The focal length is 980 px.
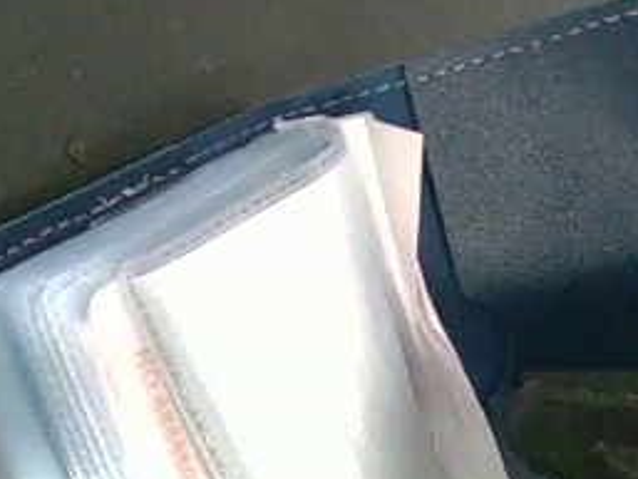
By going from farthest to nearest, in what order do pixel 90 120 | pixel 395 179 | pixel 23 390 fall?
pixel 395 179, pixel 90 120, pixel 23 390

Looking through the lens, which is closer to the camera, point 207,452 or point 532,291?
point 207,452

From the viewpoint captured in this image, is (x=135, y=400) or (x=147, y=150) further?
(x=147, y=150)

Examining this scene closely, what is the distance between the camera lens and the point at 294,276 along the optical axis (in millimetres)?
144

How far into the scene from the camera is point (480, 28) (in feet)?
0.71

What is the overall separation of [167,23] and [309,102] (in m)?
0.03

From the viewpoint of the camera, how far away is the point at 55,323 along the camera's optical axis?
0.12 m

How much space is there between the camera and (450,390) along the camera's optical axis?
16.9 centimetres

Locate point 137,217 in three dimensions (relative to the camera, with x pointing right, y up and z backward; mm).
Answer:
(-25, 3, -133)

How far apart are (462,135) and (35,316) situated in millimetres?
80

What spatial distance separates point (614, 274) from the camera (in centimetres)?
17.1

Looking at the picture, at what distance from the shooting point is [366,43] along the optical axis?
18.8 cm

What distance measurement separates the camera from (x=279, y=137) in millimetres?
154

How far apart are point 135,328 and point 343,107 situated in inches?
2.34

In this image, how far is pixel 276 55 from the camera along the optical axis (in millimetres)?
170

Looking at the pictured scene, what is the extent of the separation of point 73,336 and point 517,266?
8.4 cm

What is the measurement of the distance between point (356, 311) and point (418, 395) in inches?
0.92

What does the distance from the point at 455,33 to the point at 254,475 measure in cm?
11.0

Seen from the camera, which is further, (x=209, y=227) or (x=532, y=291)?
(x=532, y=291)

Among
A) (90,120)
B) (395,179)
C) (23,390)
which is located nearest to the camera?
(23,390)

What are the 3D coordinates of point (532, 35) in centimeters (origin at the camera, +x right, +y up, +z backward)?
(3.3, 3.2, -16.3)

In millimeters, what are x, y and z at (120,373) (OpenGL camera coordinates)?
(-25, -17, -121)

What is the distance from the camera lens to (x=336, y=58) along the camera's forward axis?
0.596 ft
